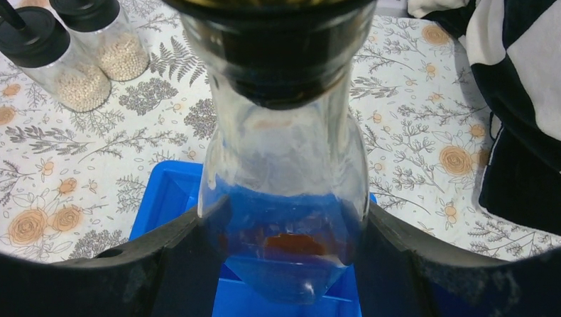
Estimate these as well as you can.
[request] The bottle at (286, 156) — depth?
[reply] Roughly 0.080 m
[request] When you look at this photo, can you tell me which of the two, pixel (473, 76) or pixel (34, 32), is positioned farther away from the camera that took it?
[reply] Pixel (473, 76)
[request] Need the closer of pixel (454, 237) and pixel (209, 298) to the camera.
[reply] Pixel (209, 298)
[request] Quick one: pixel (169, 300) nearer the lens than pixel (246, 296)? Write 1 for yes and 0 for no.
[reply] 1
[request] Not the pixel distance, the real one: how far is pixel (169, 300) from the bottle at (286, 156)?
[reply] Roughly 0.045 m
[request] From pixel (473, 76), how far is pixel (246, 296)?
[reply] Roughly 0.408 m
